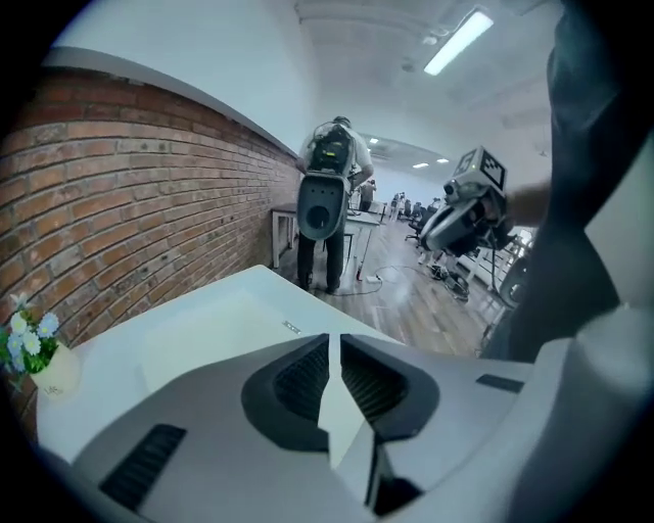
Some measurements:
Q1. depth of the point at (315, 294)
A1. Approx. 162.9 cm

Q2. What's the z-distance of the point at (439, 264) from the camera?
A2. Approx. 267.3 cm

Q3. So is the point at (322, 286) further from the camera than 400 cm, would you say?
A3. No

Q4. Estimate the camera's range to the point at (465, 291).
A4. Approx. 171.7 cm

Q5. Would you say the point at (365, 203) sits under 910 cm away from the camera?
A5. Yes

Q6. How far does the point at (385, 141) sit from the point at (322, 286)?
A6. Approx. 303.4 cm

